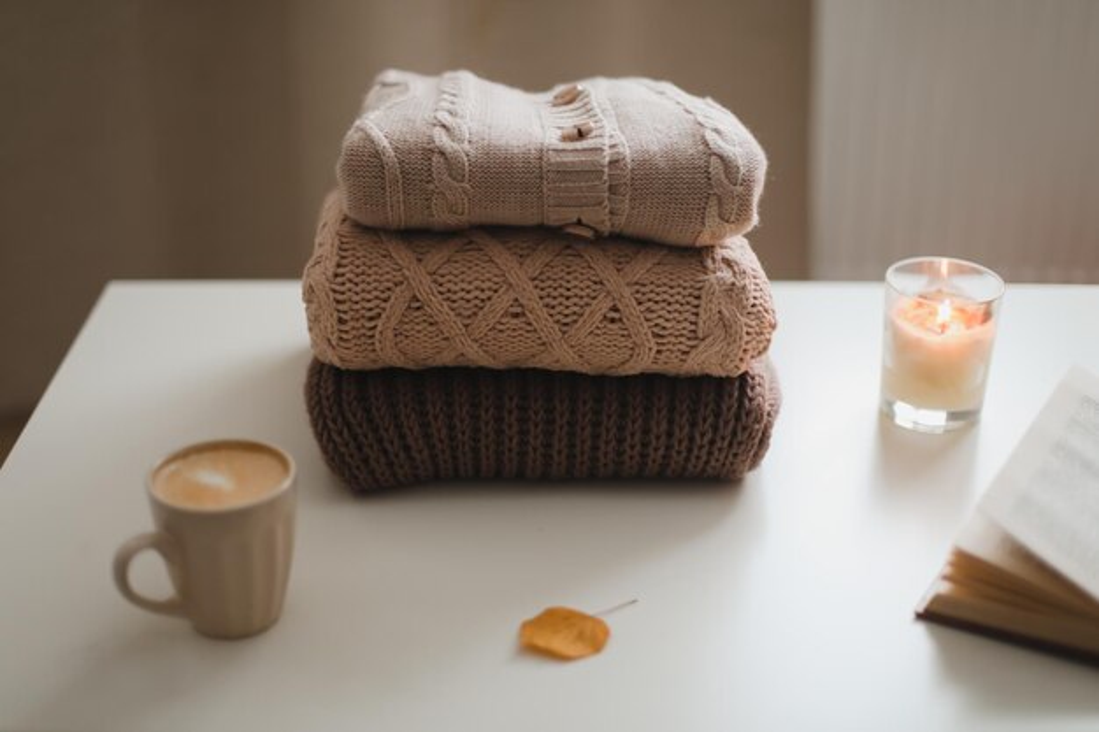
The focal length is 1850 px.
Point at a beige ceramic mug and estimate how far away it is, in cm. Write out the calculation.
Location: (220, 536)
Opposite edges: (204, 634), (234, 439)
Apparent size = √((234 - 204)² + (634 - 439)²) = 197 px
Actual size ≈ 10.5 cm
Distance from the camera = focal length × actual size / apparent size = 1850 × 10.5 / 197 = 98.6 cm
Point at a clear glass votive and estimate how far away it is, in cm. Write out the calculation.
Location: (938, 341)
Opposite edges: (926, 430), (948, 257)
Apparent size = √((948 - 926)² + (430 - 257)²) = 174 px
Actual size ≈ 11.3 cm
Distance from the camera = focal length × actual size / apparent size = 1850 × 11.3 / 174 = 120.1 cm
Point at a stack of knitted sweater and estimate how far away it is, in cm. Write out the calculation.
Location: (539, 285)
Opposite edges: (304, 292), (764, 281)
Apparent size = √((764 - 304)² + (292 - 281)²) = 460 px
Actual size ≈ 27.0 cm
Distance from the camera = focal length × actual size / apparent size = 1850 × 27.0 / 460 = 108.6 cm
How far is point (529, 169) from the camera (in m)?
1.062
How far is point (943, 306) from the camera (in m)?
1.175
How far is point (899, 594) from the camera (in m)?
1.053
